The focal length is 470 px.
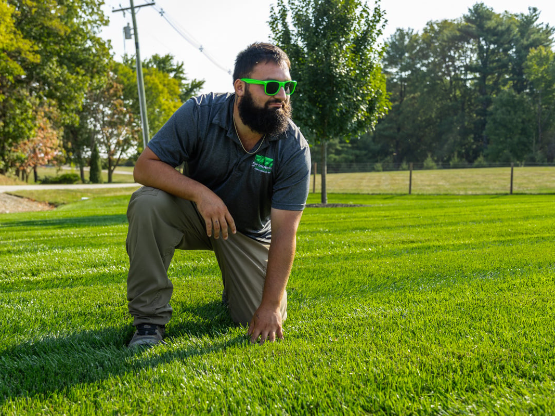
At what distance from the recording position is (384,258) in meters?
4.24

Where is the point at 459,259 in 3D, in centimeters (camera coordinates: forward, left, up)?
(400, -154, -44)

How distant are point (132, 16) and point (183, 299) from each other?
667 inches

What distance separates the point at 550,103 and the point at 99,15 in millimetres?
39526

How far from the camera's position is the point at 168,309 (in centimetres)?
234

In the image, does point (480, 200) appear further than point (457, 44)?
No

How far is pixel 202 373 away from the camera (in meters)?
1.81

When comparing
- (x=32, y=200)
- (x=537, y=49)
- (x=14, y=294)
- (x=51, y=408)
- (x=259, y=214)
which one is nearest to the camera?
(x=51, y=408)

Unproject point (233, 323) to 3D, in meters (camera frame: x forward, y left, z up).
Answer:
(2.53, 0.24, -0.63)

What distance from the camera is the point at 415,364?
71.2 inches

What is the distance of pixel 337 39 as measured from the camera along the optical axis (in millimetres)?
11186

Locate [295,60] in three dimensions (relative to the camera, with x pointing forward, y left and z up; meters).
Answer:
(11.66, -0.45, 3.69)

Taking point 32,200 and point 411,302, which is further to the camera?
point 32,200

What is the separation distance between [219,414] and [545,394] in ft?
3.49

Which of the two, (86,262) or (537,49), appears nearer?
(86,262)

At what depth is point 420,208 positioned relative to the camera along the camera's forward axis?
33.8ft

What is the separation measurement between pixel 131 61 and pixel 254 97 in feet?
132

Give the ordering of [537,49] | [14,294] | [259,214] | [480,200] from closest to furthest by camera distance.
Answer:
1. [259,214]
2. [14,294]
3. [480,200]
4. [537,49]

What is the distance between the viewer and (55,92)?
68.5 feet

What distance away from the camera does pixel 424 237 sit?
550cm

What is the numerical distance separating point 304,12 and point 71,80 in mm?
13380

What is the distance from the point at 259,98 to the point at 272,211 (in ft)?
1.88

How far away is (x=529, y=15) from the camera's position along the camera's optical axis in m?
45.5
